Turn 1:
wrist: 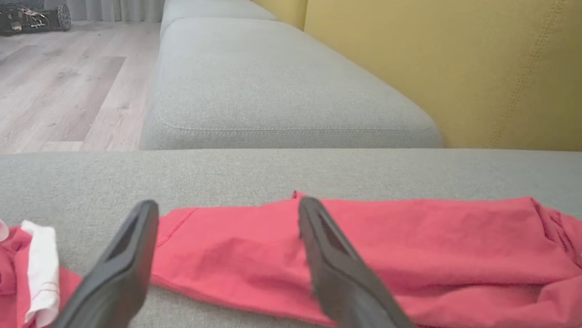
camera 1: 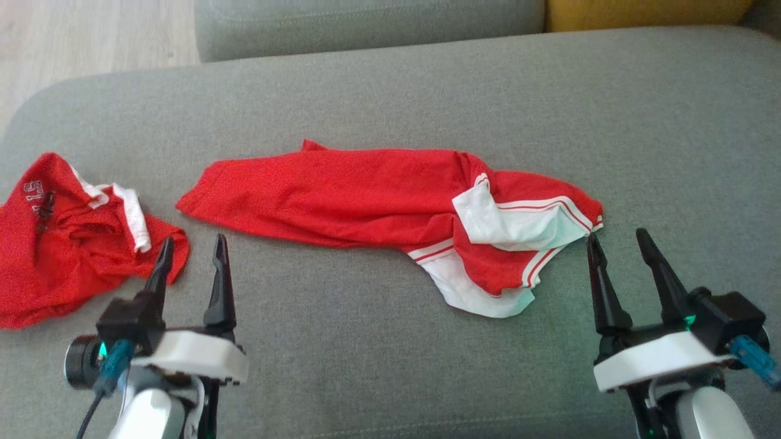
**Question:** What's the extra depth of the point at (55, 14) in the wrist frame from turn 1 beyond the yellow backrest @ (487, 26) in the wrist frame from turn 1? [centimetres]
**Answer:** The point at (55, 14) in the wrist frame from turn 1 is farther from the camera than the yellow backrest @ (487, 26) in the wrist frame from turn 1 by 191.7 cm.

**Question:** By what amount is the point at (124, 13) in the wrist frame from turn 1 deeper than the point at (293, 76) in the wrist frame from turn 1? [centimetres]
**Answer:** Subtracting the depth of the point at (293, 76) in the wrist frame from turn 1 from that of the point at (124, 13) in the wrist frame from turn 1 gives 245.8 cm.

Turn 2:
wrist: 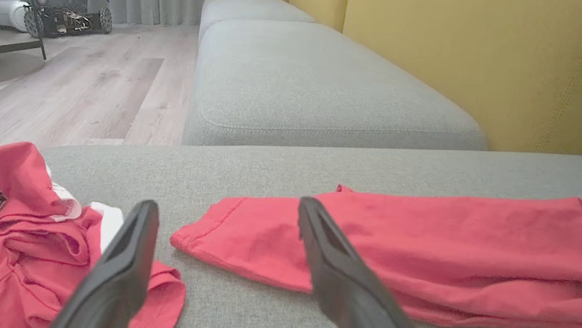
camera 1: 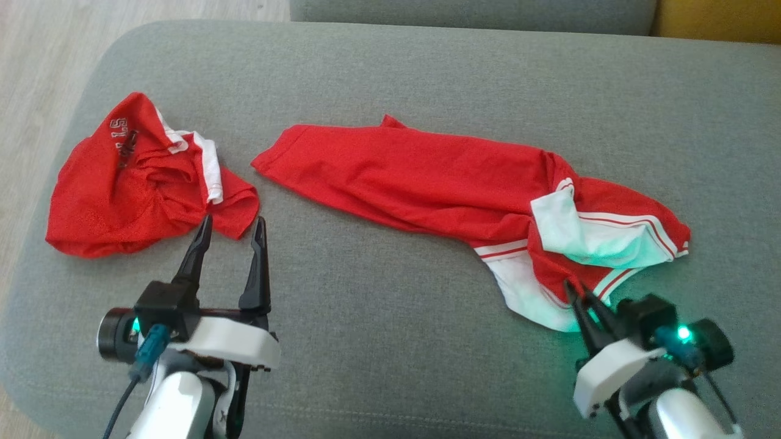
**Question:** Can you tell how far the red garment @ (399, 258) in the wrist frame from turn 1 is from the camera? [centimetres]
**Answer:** The z-distance from the camera to the red garment @ (399, 258) in the wrist frame from turn 1 is 26.5 cm.

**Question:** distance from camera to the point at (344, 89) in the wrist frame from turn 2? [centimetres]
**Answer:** The point at (344, 89) in the wrist frame from turn 2 sits 73.4 cm from the camera.

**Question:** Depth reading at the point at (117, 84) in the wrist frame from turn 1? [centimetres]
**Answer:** The range from the camera to the point at (117, 84) in the wrist frame from turn 1 is 169.5 cm.

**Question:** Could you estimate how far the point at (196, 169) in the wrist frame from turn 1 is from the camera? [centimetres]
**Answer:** Judging by eye, the point at (196, 169) in the wrist frame from turn 1 is 38.3 cm from the camera.

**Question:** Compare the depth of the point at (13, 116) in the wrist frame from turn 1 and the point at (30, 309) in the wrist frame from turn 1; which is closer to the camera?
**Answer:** Comparing the point at (13, 116) in the wrist frame from turn 1 and the point at (30, 309) in the wrist frame from turn 1, the smaller distance from the camera belongs to the point at (30, 309) in the wrist frame from turn 1.

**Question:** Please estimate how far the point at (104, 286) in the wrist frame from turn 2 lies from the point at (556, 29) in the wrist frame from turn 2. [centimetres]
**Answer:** The distance of the point at (104, 286) in the wrist frame from turn 2 from the point at (556, 29) in the wrist frame from turn 2 is about 78.0 cm.

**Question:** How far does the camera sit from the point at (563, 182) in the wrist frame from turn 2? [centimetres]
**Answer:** The camera is separated from the point at (563, 182) in the wrist frame from turn 2 by 44.5 cm.

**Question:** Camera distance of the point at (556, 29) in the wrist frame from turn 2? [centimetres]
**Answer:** The point at (556, 29) in the wrist frame from turn 2 has a depth from the camera of 64.7 cm.

